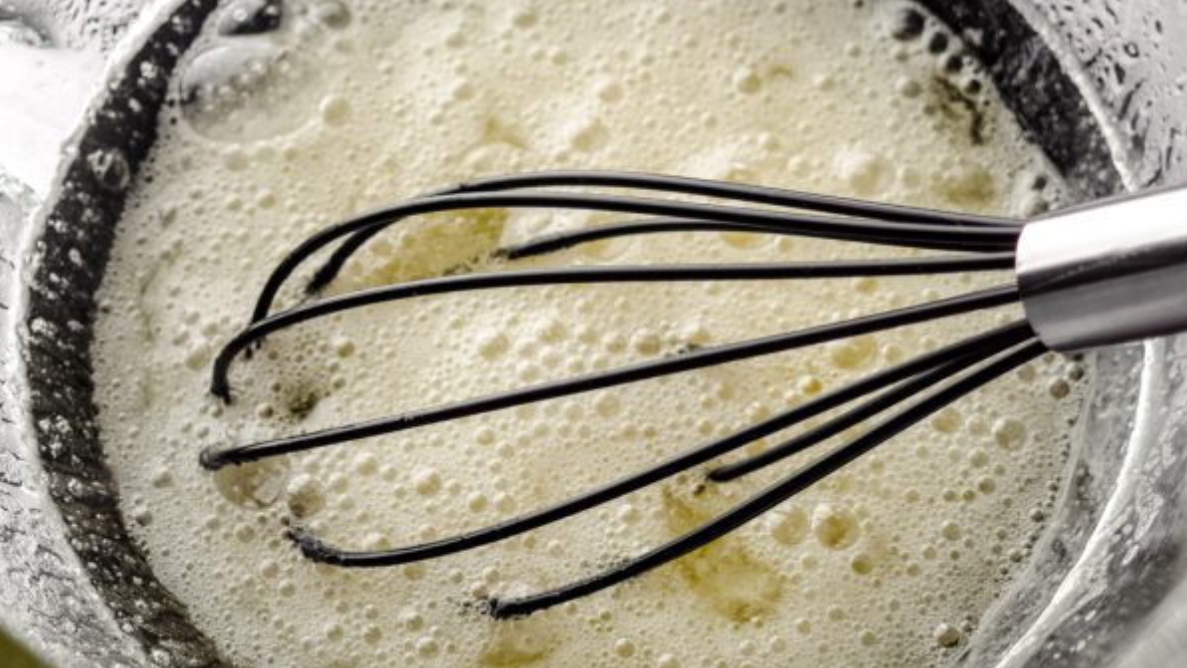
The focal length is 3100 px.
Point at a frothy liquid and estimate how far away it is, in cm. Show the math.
Location: (513, 108)
Edge pixels: (186, 60), (970, 665)
Size in the image = √((970 - 186)² + (665 - 60)²) = 990 px
True size ≈ 15.0 cm
Depth = focal length · true size / size in the image = 3100 · 15.0 / 990 = 47.0 cm
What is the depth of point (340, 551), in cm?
45.4
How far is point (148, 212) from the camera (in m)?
0.485
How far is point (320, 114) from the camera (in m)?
0.493
